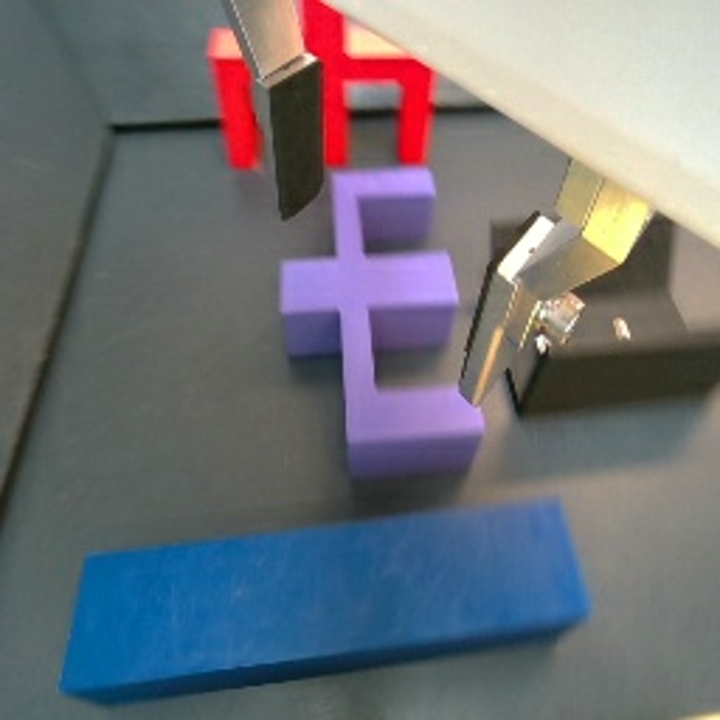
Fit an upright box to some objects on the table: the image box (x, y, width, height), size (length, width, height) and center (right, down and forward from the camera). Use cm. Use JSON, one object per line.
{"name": "blue rectangular block", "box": [59, 501, 529, 199], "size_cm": [19.7, 3.8, 3.7], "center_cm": [-1.1, 7.9, 18.6]}
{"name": "purple plastic block", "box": [281, 169, 203, 309], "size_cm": [15.5, 9.8, 3.0], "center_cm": [0.5, -2.3, 26.6]}

